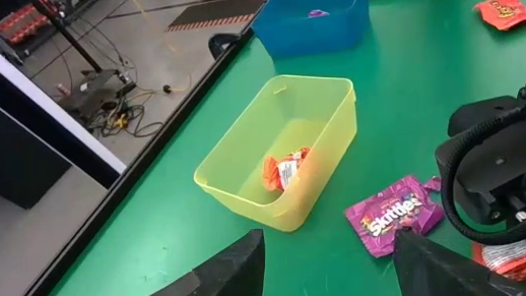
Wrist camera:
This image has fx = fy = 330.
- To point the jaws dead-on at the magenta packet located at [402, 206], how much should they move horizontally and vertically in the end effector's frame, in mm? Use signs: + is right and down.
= +88, +73
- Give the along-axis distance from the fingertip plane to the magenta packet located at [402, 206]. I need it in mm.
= 195
